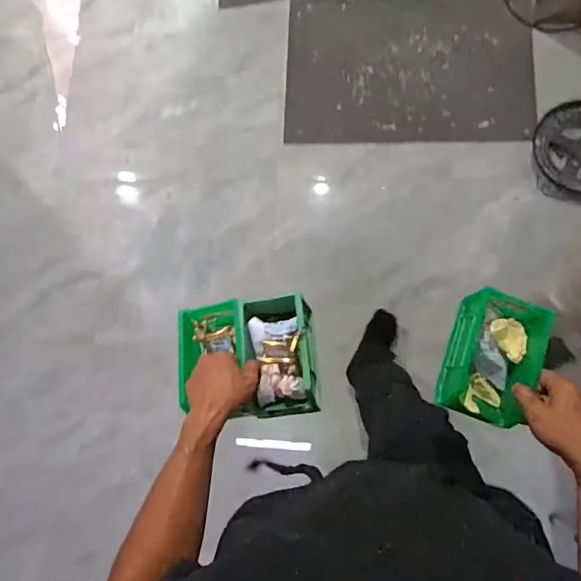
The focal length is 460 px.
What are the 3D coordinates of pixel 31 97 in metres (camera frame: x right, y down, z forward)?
(-0.973, -0.725, 1.718)

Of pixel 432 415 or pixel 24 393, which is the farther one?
pixel 24 393

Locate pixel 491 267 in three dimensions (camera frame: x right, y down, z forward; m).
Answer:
(0.621, -0.071, 1.402)

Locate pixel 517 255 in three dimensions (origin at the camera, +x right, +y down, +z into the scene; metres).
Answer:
(0.712, -0.111, 1.419)

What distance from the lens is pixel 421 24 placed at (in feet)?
5.17

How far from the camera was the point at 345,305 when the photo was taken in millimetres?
1410

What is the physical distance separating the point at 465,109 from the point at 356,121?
14.87 inches

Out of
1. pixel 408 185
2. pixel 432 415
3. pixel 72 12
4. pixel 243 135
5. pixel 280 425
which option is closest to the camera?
pixel 432 415

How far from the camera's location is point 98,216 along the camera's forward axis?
162.7 centimetres

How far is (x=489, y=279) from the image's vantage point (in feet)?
4.59

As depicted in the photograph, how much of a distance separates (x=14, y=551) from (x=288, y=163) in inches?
58.28

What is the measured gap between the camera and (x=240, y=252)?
60.83 inches

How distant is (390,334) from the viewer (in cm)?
138.8

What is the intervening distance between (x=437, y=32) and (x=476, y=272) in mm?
866

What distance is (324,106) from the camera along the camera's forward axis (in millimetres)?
1621

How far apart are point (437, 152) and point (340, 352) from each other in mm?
728

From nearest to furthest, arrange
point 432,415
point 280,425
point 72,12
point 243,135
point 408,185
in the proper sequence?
point 432,415, point 280,425, point 408,185, point 243,135, point 72,12

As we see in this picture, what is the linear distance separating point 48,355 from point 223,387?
1191 mm

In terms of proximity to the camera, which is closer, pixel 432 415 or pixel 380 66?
pixel 432 415

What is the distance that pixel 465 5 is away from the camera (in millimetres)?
1565

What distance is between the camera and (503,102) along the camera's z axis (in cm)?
153.0

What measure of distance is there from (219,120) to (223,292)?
64.1cm

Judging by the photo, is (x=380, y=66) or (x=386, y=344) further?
(x=380, y=66)
